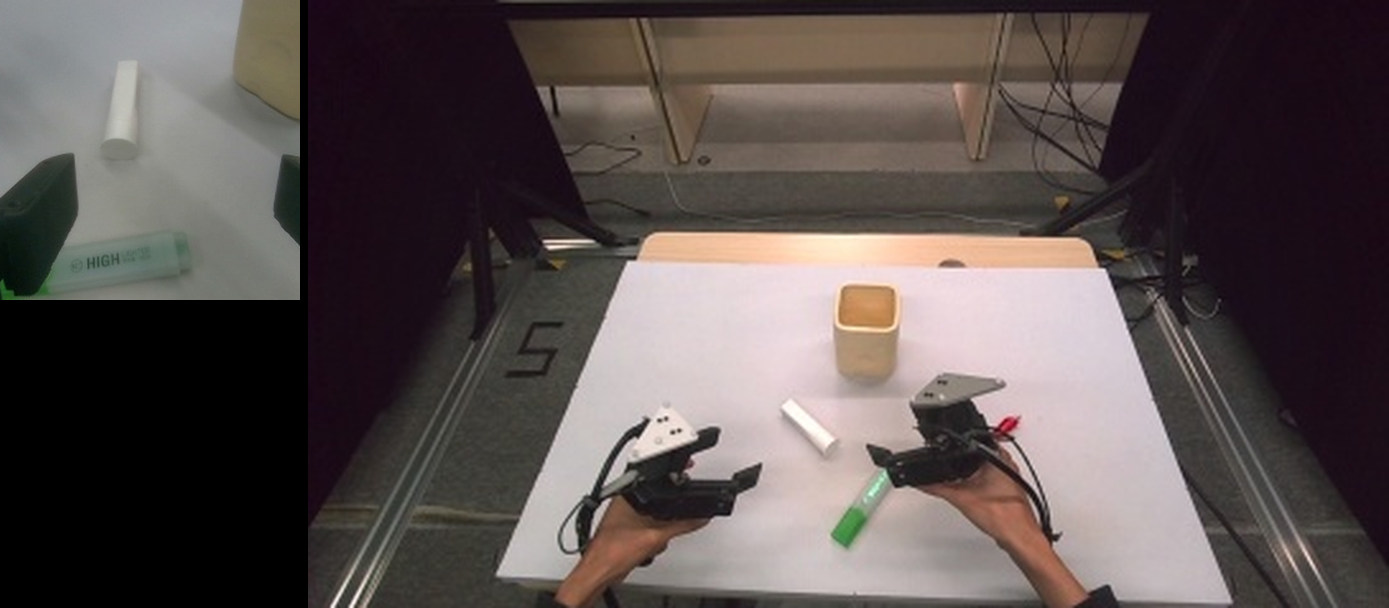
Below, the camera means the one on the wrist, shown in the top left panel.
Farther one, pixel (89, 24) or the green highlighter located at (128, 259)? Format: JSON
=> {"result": "pixel (89, 24)"}
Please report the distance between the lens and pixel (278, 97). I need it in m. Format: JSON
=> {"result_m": 0.202}
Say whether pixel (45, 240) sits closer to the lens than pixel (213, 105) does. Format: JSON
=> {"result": true}
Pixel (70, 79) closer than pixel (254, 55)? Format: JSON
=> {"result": false}
